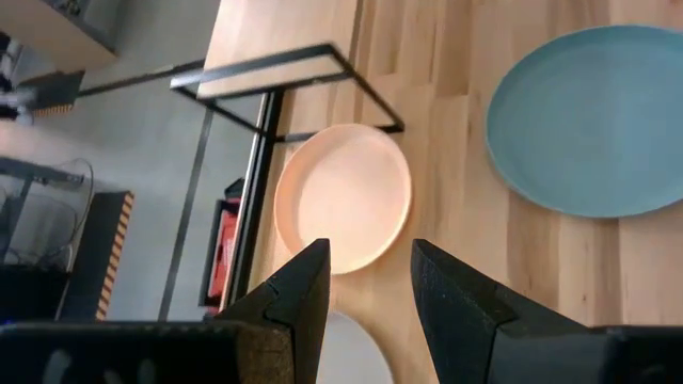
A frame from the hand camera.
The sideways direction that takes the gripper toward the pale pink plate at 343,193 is left.
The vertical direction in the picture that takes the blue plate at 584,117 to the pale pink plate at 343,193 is down.
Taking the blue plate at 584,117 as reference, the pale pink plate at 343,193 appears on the left side in the photo.
